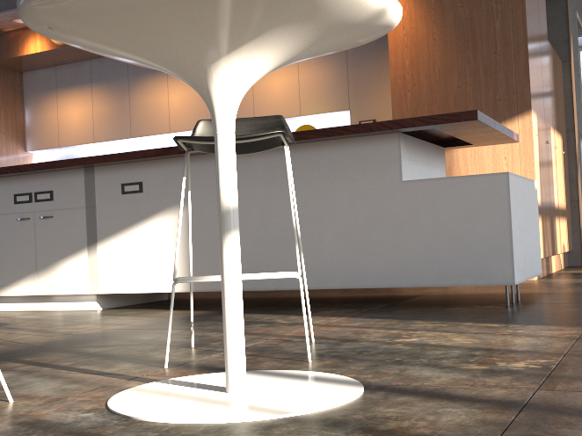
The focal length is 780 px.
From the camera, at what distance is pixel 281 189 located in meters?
4.34

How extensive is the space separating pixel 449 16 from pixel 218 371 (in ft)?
14.9

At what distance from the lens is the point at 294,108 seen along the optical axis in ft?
23.8

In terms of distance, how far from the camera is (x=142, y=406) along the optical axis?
5.85 feet

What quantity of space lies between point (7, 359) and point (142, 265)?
1.98 meters

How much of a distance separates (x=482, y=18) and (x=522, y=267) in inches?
104

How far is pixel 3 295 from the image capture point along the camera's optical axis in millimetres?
5241

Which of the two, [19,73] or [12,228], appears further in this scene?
[19,73]

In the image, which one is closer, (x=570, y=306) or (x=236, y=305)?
(x=236, y=305)

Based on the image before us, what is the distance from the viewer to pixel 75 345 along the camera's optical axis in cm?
308

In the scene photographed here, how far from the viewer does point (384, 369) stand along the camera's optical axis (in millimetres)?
2163

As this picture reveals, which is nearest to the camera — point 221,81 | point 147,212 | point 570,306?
point 221,81

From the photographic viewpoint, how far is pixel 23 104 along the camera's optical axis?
28.6 feet

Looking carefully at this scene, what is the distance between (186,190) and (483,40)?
274 centimetres

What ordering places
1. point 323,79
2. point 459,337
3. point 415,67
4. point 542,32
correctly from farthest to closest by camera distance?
point 323,79 → point 542,32 → point 415,67 → point 459,337

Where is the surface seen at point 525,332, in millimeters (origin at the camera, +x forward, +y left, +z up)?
(2810, -844, -414)

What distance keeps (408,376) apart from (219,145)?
2.54 feet

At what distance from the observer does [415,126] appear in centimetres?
388

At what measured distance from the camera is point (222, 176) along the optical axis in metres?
1.90

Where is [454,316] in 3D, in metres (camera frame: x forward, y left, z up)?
(3.48, -0.73, -0.44)

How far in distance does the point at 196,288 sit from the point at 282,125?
6.61 ft

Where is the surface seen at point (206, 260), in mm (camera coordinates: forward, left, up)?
(4548, 497, -250)

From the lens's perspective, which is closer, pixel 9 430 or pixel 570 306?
pixel 9 430
